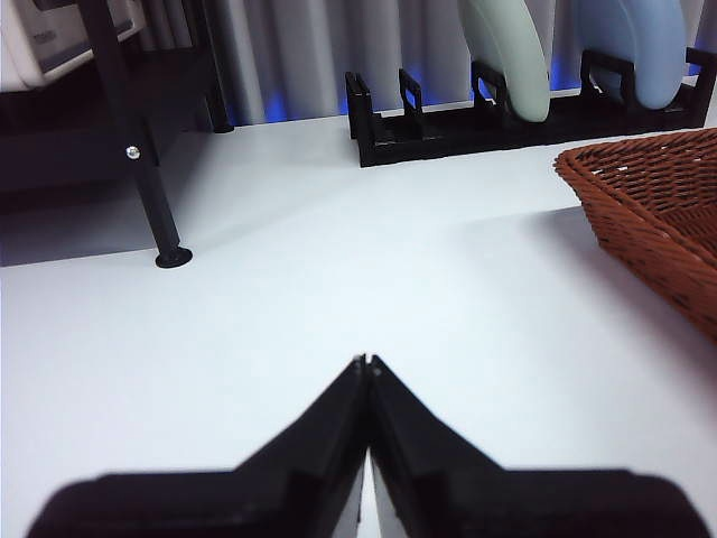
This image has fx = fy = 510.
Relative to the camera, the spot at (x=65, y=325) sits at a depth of 0.34 m.
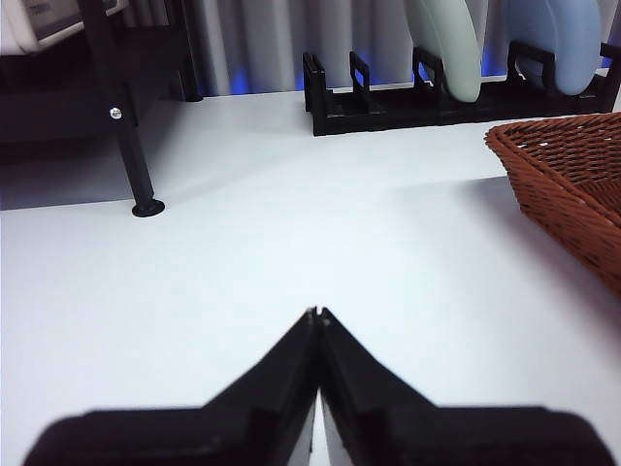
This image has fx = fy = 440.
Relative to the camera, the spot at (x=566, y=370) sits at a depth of 0.24 m.
